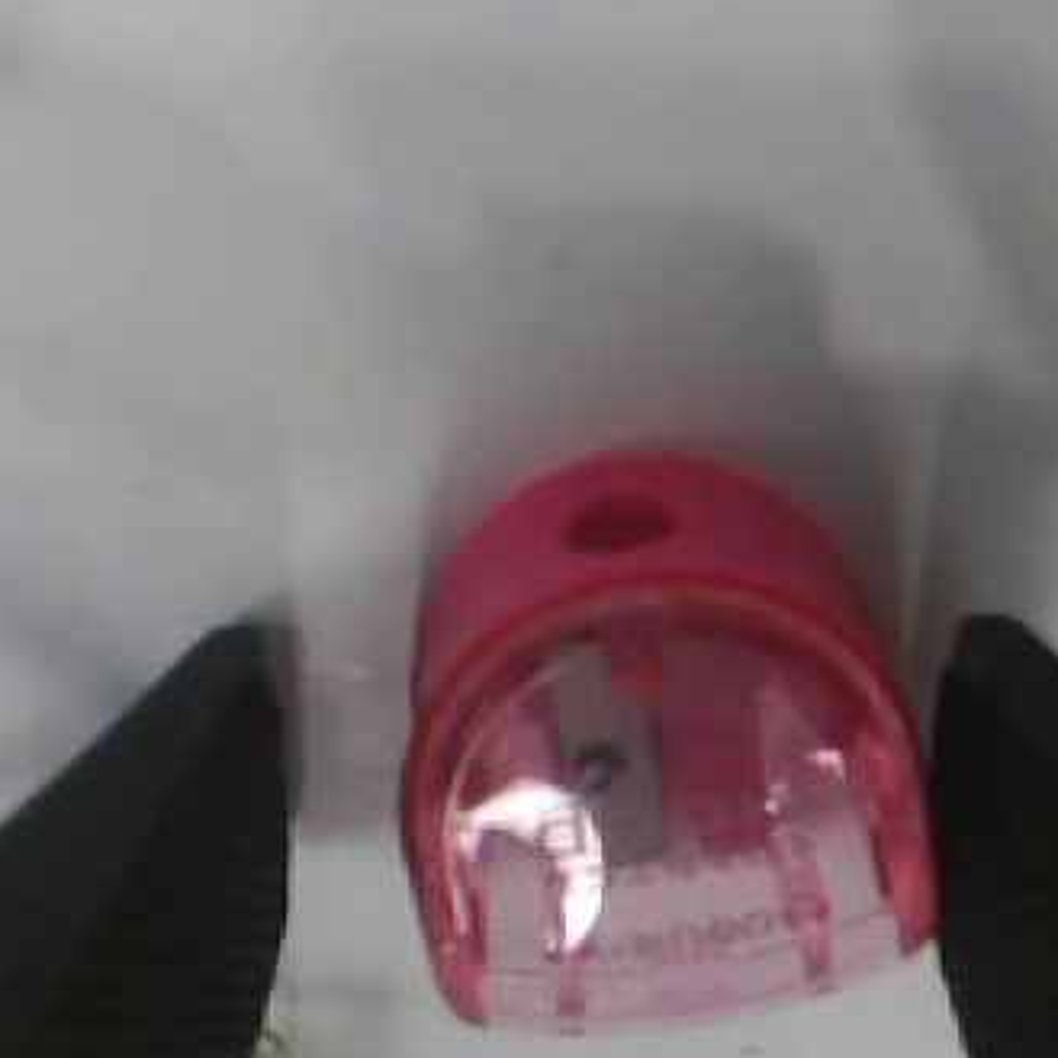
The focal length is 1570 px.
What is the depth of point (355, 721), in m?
0.122
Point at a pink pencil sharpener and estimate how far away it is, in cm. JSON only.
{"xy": [664, 802], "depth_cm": 10.0}
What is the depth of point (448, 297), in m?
0.109
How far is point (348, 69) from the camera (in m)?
0.103
